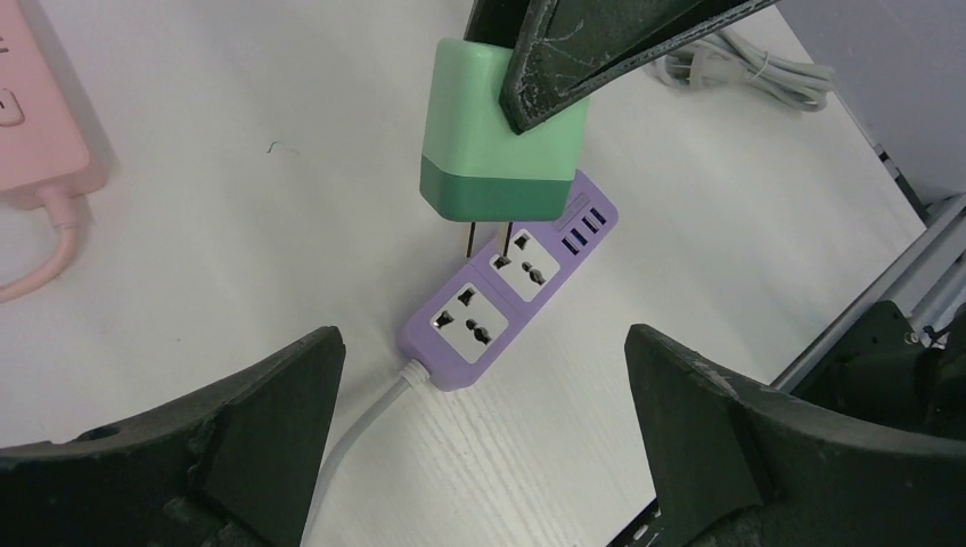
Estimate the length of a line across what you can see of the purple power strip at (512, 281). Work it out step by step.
Real span ≈ 4.7 cm
Endpoints: (481, 250), (539, 308)
Span in pixels = √((539 - 481)² + (308 - 250)²) = 82 px
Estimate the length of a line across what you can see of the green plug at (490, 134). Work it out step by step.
Real span ≈ 4.3 cm
Endpoints: (426, 125), (580, 147)
Span in pixels = √((580 - 426)² + (147 - 125)²) = 156 px
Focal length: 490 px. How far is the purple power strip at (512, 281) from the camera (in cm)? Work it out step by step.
Distance = focal length · real span / span in pixels = 490 · 4.7 / 82 = 28.1 cm
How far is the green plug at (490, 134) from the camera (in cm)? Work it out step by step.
Distance = focal length · real span / span in pixels = 490 · 4.3 / 156 = 13.5 cm
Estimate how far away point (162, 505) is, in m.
0.07
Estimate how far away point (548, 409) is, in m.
0.30
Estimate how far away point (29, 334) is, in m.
0.23
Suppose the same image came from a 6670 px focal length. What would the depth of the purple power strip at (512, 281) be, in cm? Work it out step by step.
Distance = focal length · real span / span in pixels = 6670 · 4.7 / 82 = 382.3 cm
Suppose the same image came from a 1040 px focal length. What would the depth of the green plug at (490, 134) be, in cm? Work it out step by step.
Distance = focal length · real span / span in pixels = 1040 · 4.3 / 156 = 28.7 cm
